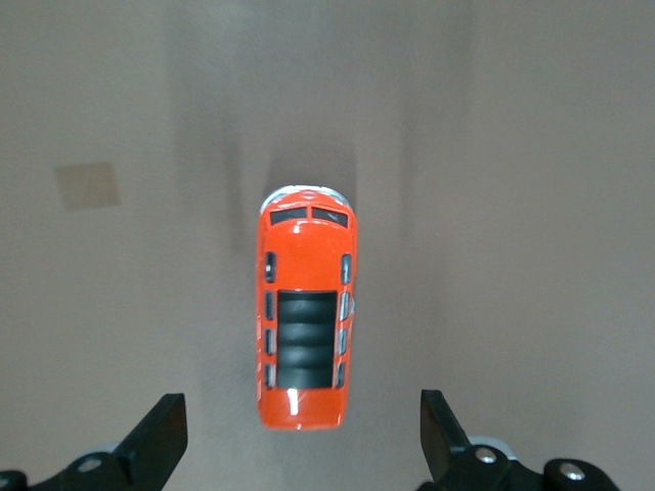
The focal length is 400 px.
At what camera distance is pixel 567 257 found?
0.805 feet

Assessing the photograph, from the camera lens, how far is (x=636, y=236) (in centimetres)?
24.6

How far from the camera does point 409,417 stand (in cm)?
26.1

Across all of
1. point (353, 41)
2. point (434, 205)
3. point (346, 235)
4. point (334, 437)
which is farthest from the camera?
point (334, 437)

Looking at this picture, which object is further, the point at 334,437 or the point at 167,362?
the point at 334,437

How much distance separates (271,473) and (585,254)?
246 millimetres

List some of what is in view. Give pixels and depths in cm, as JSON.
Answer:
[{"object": "bus", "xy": [305, 328], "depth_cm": 18.5}]

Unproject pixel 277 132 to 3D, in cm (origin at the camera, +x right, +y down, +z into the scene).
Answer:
(-2.8, -6.3, 21.2)

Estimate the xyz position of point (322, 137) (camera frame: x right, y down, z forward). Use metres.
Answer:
(-0.004, -0.061, 0.215)

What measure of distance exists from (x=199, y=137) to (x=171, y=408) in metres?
0.136

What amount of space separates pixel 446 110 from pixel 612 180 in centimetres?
11.3

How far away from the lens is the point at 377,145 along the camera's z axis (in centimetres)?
21.9

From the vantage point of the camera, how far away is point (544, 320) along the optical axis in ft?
0.833

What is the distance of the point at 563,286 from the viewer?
25.0 cm

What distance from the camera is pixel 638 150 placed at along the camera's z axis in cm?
23.3

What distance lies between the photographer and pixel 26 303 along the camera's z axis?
0.219 meters

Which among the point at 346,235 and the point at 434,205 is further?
the point at 434,205

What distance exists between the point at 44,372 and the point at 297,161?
192 mm
